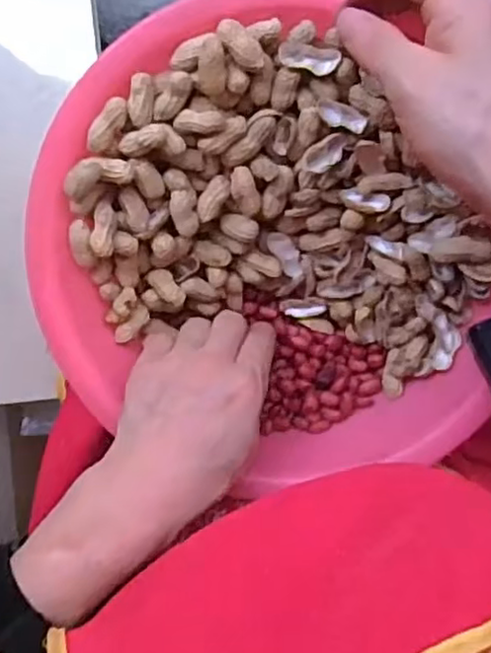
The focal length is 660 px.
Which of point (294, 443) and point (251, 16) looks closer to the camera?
point (251, 16)

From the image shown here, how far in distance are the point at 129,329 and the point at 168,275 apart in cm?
3.9

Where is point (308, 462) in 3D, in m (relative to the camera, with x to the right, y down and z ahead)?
(0.036, 0.075, 0.377)

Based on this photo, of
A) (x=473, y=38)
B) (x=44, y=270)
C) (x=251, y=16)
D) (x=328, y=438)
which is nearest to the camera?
(x=473, y=38)

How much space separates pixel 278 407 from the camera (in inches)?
16.03

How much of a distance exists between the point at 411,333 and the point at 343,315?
0.137ft

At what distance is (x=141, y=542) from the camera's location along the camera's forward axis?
1.023 feet

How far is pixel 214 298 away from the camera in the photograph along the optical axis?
396mm

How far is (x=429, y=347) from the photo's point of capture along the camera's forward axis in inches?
15.08

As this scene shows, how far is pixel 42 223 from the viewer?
0.348m

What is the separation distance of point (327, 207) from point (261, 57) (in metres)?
0.089

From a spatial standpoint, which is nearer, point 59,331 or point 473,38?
point 473,38

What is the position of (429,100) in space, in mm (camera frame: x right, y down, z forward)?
(71, -88, 249)

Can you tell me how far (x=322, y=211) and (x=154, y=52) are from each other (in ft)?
0.397

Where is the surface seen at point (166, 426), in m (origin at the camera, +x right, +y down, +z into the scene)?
(-0.038, 0.048, 0.330)

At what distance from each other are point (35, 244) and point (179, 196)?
0.261 ft

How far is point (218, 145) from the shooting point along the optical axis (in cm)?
33.9

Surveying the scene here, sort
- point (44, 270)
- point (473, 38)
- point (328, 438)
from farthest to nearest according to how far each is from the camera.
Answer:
point (328, 438) → point (44, 270) → point (473, 38)

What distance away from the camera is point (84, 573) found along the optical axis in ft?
1.006

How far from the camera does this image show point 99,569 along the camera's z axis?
0.308 meters

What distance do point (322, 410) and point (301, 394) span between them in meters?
0.016

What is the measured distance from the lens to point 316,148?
33.4 cm

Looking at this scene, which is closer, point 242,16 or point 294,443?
point 242,16
